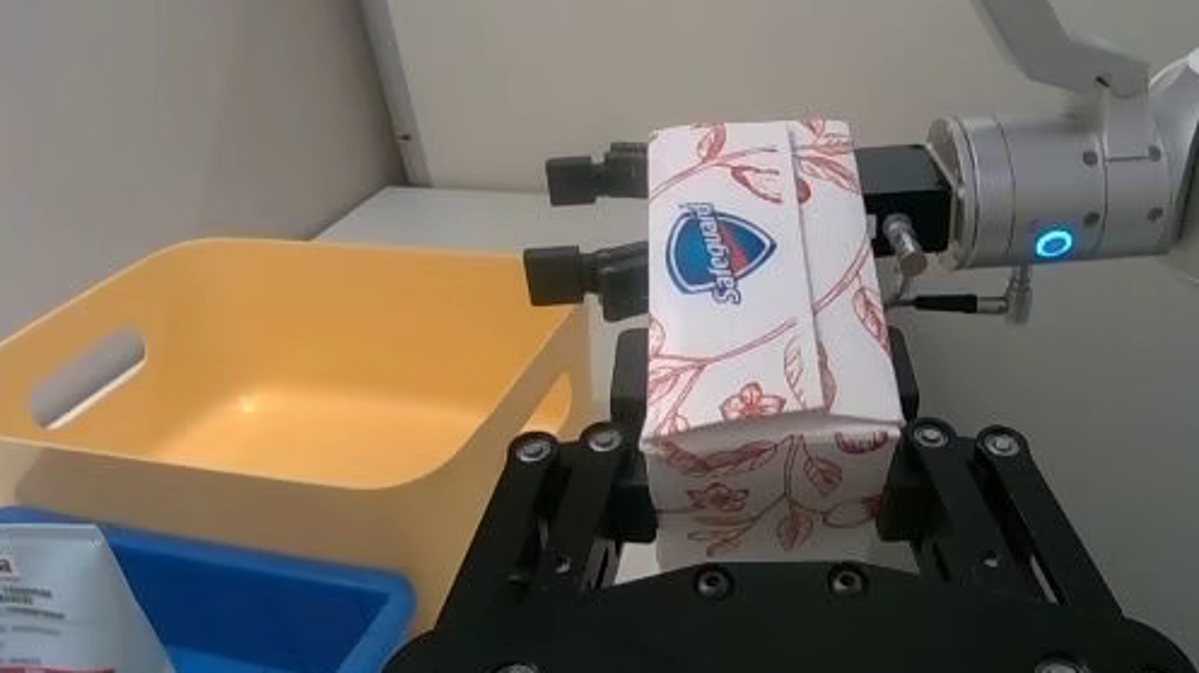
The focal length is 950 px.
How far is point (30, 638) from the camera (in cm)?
28.6
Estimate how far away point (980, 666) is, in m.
0.103
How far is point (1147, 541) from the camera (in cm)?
97.3
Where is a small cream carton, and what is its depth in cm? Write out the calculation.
Pixel: (770, 389)
Edge pixels: (650, 346), (887, 337)
Span in pixels = √((887 - 650)² + (346 - 337)²) = 237 px
Real span ≈ 3.7 cm
Depth = focal length × real span / span in pixels = 950 × 3.7 / 237 = 14.8 cm
